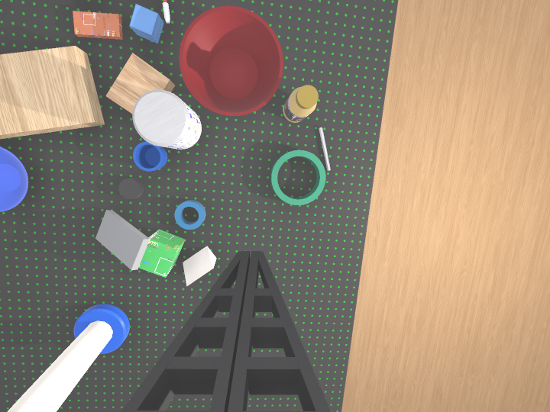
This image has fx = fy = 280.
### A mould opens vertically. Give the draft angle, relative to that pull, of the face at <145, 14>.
90 degrees.

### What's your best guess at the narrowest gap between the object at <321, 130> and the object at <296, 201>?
1.0cm.

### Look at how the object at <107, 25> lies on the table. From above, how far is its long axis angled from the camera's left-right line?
1 degree.

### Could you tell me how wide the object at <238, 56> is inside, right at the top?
14.4cm.

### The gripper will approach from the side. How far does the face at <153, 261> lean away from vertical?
90 degrees.

